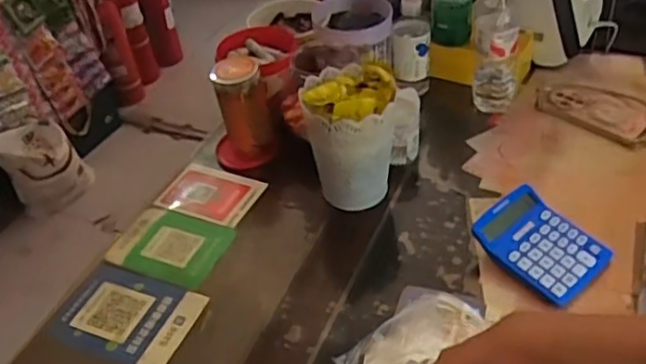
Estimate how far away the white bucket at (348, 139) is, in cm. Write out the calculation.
Opposite edges: (343, 67), (368, 209)
True size ≈ 20.2 cm
Apparent size = √((368 - 343)² + (209 - 67)²) = 144 px
Focal length ≈ 670 px
Depth = focal length · true size / apparent size = 670 · 20.2 / 144 = 94.0 cm
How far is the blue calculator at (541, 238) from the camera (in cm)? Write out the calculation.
Opposite edges: (489, 207), (589, 286)
True size ≈ 16.0 cm
Apparent size = √((589 - 489)² + (286 - 207)²) = 127 px
Depth = focal length · true size / apparent size = 670 · 16.0 / 127 = 84.4 cm
